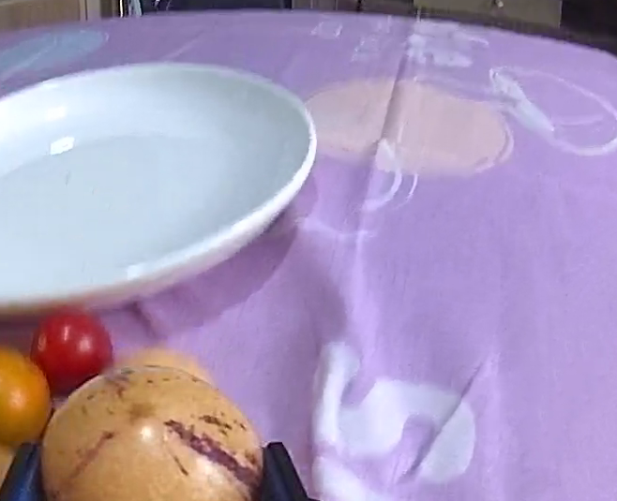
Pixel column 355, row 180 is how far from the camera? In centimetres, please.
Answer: Maybe 34.3 centimetres.
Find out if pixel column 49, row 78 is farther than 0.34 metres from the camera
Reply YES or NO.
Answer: YES.
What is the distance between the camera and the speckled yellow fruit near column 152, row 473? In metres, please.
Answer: The depth is 0.095 metres.
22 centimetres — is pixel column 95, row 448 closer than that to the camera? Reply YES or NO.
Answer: YES.
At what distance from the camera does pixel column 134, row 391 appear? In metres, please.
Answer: Estimated at 0.106 metres.
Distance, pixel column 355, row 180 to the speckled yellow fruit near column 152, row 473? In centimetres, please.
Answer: 26.7 centimetres or so.
